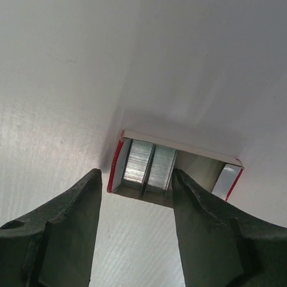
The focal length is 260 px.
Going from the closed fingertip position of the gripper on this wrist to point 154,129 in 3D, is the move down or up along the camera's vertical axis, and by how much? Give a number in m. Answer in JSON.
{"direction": "up", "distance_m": 0.025}

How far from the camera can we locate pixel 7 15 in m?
0.120

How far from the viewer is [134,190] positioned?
15.9 cm

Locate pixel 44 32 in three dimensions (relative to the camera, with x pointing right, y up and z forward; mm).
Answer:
(-47, 53, 122)

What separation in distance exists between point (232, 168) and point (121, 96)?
7.4 centimetres

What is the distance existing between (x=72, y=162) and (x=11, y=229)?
89 mm

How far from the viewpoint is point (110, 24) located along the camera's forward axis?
0.392 feet

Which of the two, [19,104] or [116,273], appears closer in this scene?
[19,104]

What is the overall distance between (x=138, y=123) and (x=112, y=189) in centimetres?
4.4

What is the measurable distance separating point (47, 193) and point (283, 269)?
5.92 inches

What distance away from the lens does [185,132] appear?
142mm

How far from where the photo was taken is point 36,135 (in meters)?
0.147

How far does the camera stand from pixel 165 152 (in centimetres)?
14.8

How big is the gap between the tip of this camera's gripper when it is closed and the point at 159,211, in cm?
3.6

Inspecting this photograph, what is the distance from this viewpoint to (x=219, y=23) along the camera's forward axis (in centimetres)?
11.7

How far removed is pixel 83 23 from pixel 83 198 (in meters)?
0.081

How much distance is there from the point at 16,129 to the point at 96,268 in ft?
0.393

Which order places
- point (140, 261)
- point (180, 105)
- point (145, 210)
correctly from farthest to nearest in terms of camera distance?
1. point (140, 261)
2. point (145, 210)
3. point (180, 105)

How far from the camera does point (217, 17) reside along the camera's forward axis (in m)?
0.116

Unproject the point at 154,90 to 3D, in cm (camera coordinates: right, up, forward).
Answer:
(0.6, 2.7, 13.2)

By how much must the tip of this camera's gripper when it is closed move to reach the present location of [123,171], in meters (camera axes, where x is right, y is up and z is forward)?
(-0.008, 0.000, 0.005)

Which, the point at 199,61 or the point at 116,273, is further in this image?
the point at 116,273

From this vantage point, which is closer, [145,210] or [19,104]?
[19,104]

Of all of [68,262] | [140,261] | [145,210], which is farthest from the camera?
[140,261]

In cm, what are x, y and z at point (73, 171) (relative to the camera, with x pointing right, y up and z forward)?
(-4.3, -1.7, 15.7)

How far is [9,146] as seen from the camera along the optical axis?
0.152 meters

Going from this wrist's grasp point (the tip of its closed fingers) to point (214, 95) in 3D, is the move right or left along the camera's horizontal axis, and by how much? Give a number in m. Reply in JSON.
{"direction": "right", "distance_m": 0.040}
